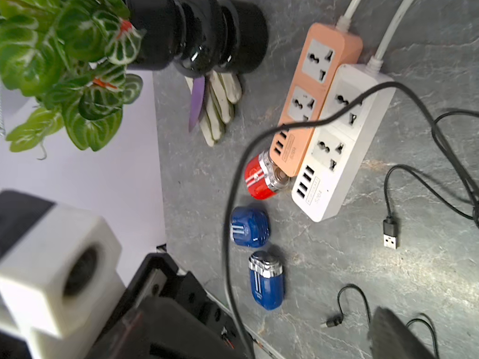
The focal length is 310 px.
sideways offset the orange power strip near (314,94) vs gripper
5.8 cm to the right
what is distance of the white power strip near (339,142) to the camera
~30.8 cm
You're trying to reach the white power strip near (339,142). Move left or right?
right
How much reach is still needed along the approach axis to get level with the orange power strip near (314,94)?
~25.3 cm
